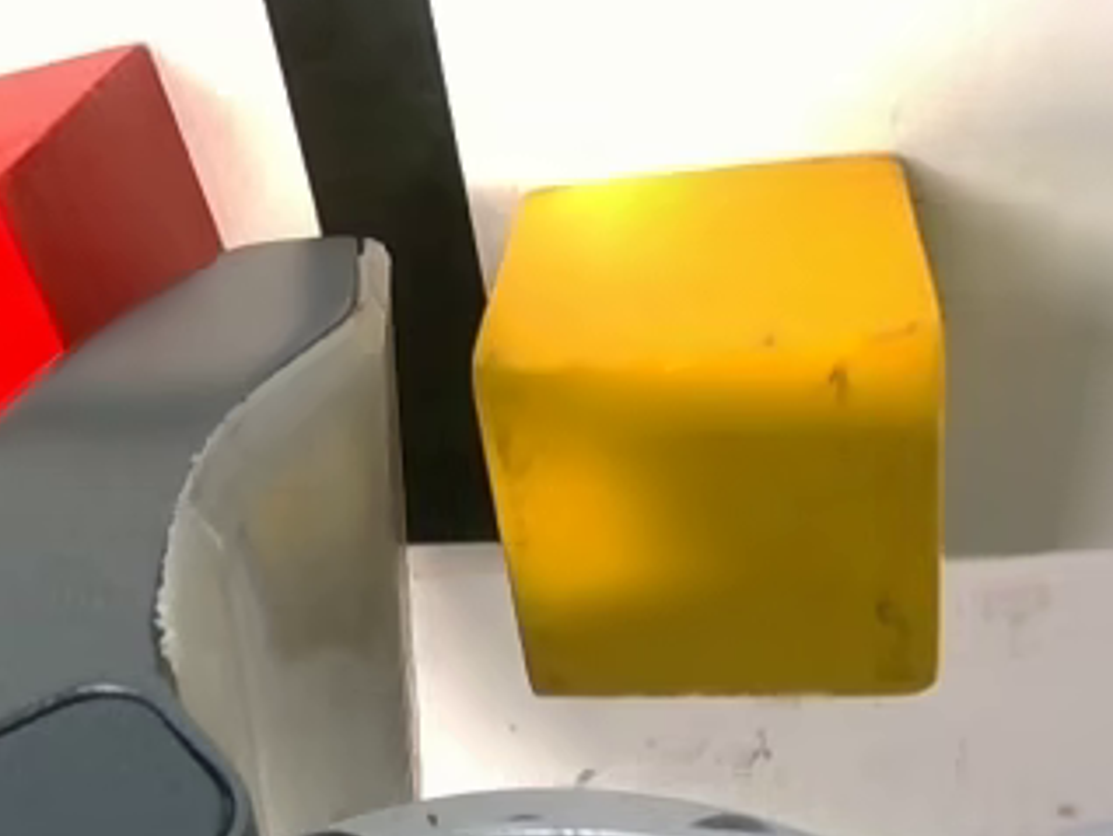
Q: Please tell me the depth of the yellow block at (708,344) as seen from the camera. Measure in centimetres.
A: 11.7
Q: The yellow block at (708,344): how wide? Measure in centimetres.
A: 3.9
